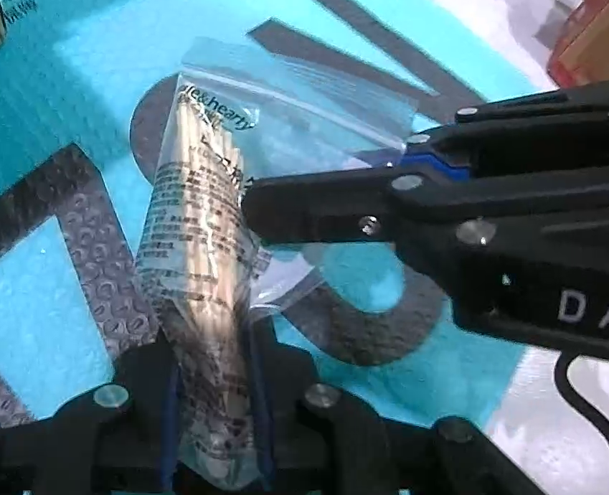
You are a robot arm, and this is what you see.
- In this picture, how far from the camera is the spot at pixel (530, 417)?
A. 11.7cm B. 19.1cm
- B
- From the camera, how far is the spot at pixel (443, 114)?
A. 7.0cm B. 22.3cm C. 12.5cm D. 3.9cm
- B
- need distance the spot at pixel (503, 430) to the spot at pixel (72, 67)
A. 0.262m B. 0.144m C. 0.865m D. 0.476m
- A
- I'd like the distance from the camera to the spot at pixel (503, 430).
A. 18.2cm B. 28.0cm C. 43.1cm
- A
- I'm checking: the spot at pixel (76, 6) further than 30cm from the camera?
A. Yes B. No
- B
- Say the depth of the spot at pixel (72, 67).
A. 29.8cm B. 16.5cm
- B
